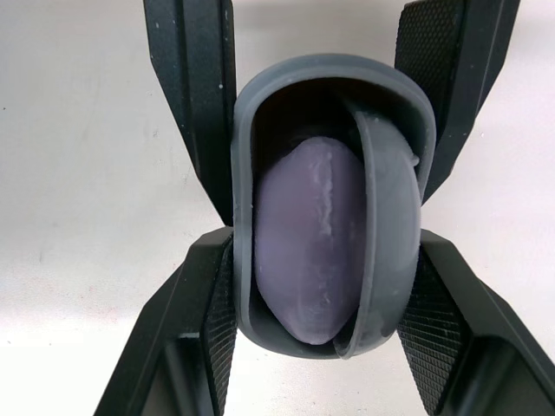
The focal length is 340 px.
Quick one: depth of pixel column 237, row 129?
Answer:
Roughly 0.07 metres.
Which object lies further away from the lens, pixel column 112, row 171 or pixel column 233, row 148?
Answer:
Pixel column 112, row 171 is more distant.
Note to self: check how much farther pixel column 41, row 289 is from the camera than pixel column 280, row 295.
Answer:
Looks like 0.09 metres.
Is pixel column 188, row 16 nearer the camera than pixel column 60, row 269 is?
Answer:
Yes
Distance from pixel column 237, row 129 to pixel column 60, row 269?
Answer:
0.14 metres or so.
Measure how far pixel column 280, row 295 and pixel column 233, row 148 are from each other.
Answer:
About 0.03 metres.
